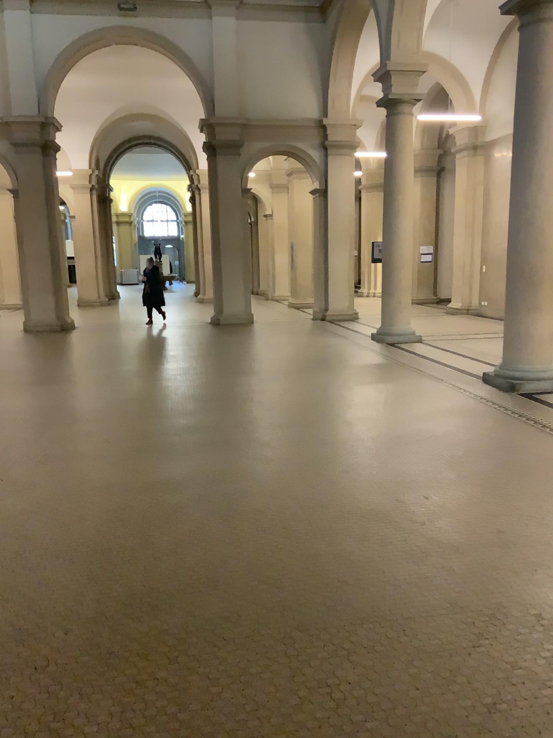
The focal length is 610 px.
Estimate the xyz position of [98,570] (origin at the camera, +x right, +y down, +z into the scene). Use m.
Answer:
(-0.90, 1.06, 3.11)

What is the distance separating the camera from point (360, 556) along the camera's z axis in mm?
3197

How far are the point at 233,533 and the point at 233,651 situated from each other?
1051 mm

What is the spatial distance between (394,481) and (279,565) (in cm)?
137

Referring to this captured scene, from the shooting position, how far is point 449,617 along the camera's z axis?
2654mm

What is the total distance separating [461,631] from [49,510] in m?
2.56

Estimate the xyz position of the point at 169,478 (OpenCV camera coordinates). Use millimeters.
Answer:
(-748, 835, 4355)

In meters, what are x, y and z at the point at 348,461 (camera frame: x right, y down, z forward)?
(0.55, 0.75, 4.62)

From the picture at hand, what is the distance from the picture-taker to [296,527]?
3.55 metres

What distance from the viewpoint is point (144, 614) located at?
8.93ft

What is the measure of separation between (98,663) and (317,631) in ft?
2.91

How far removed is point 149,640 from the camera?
2535 mm

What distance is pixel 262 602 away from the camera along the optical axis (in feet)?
9.16

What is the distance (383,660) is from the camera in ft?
7.82

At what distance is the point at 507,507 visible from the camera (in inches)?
149

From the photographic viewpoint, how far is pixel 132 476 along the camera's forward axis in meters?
4.41
